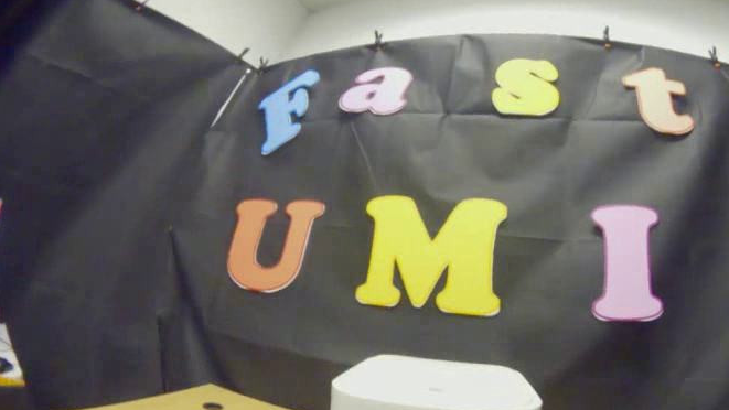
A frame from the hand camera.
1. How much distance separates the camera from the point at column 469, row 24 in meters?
1.177 meters.
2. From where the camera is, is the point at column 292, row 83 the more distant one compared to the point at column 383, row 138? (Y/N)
Y.
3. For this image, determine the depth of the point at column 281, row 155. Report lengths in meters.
1.115 meters.
